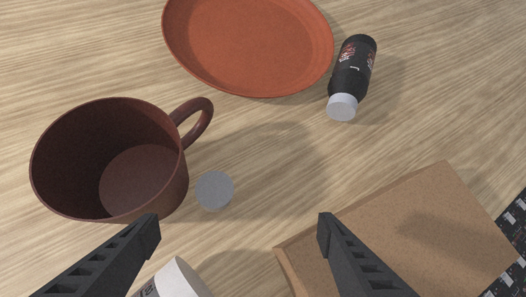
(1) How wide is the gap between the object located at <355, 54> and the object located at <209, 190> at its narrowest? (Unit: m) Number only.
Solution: 0.127
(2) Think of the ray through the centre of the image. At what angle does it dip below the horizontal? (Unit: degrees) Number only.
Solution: 64
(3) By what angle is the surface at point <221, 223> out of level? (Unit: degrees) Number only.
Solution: 0
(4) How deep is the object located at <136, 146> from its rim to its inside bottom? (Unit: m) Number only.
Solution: 0.063
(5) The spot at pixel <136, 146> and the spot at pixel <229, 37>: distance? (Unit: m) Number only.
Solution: 0.171
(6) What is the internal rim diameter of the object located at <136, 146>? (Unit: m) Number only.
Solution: 0.074
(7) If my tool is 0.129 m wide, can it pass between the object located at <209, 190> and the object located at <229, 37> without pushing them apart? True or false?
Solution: false
